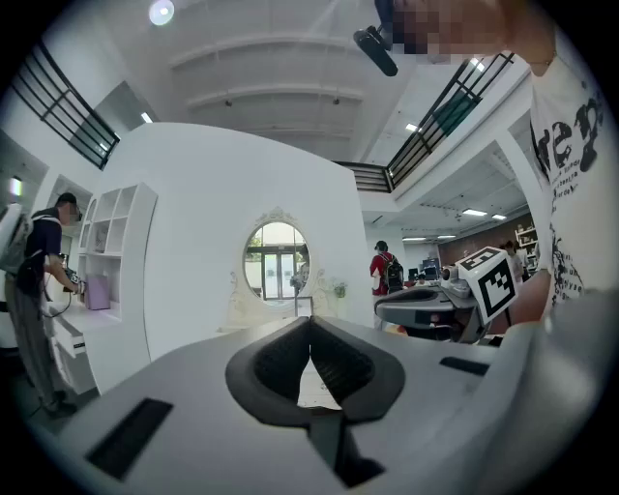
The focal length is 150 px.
Checking: how far is the surface at 179,312 from my camera right now? Tell me briefly. Around 85.5 centimetres.
Checking: how far is the surface at 215,163 from my camera right now? Tell me briefly. Around 116.1 centimetres.
Checking: how far is the surface at 203,147 from my camera right now? Tell me briefly. Around 120.4 centimetres.
